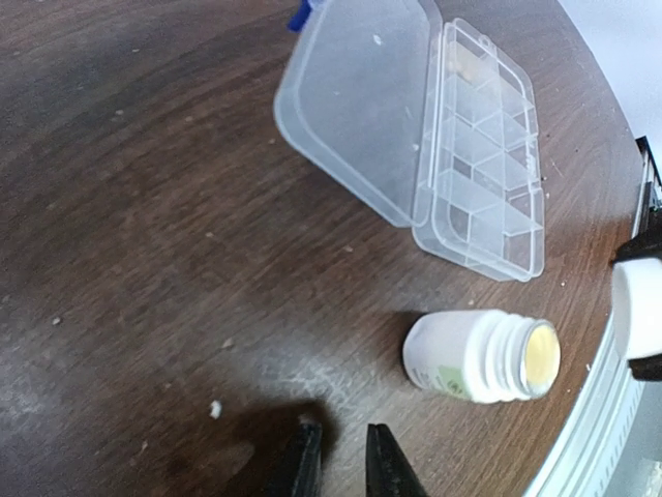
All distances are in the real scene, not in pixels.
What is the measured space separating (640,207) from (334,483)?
45.1cm

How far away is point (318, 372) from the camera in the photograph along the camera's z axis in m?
0.105

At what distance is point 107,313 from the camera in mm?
79

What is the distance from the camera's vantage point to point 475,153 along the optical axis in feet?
0.450

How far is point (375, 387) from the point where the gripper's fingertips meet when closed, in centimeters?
2.5

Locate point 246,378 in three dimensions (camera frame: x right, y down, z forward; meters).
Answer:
(-0.027, 0.034, 0.094)

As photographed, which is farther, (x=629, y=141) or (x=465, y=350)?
(x=629, y=141)

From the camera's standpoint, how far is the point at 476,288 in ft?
0.467

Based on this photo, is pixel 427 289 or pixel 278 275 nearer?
pixel 278 275

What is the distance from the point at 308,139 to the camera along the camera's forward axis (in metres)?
0.075

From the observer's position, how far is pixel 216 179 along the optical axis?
99 millimetres

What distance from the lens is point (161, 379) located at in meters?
0.083

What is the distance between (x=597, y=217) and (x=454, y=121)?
18.6cm

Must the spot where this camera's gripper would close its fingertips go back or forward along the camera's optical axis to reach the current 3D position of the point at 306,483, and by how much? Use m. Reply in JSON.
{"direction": "back", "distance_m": 0.023}

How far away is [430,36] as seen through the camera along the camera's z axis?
0.476 feet

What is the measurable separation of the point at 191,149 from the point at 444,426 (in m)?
0.135

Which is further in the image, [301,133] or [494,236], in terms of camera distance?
[494,236]

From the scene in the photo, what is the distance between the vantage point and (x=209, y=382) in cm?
8.9

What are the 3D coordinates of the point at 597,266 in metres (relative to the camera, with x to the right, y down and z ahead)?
(0.192, 0.006, 0.212)

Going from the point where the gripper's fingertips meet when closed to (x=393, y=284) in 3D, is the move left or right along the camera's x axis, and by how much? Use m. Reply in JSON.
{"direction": "right", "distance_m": 0.018}

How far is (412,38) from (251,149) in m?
0.094

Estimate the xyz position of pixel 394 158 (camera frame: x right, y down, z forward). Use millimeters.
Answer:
(20, -37, 125)

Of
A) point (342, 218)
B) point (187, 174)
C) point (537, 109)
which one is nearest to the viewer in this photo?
point (187, 174)

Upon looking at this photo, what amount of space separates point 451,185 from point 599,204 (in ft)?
0.676

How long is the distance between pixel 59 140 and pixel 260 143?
0.065 metres

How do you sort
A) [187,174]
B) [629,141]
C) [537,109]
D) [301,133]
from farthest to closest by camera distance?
[629,141] → [537,109] → [187,174] → [301,133]

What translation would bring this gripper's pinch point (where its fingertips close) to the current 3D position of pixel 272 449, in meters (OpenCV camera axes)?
(-0.022, 0.005, 0.001)
